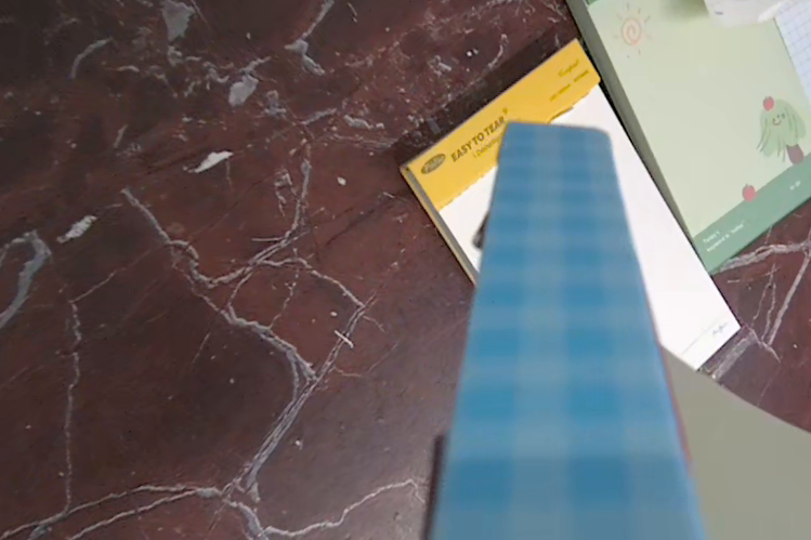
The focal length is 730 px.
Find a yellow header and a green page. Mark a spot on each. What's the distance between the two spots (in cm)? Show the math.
Yellow header: at (556, 87), depth ≈ 30.5 cm
Green page: at (707, 91), depth ≈ 33.5 cm
Offset in the image plane ≈ 7.2 cm
Depth offset = 33.5 − 30.5 = 3.0 cm
Distance = √(offset in the image plane² + depth offset²) = √(7.2² + 3.0²) = 7.8 cm
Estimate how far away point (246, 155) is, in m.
0.276
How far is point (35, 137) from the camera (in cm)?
25.1
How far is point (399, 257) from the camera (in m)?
0.298
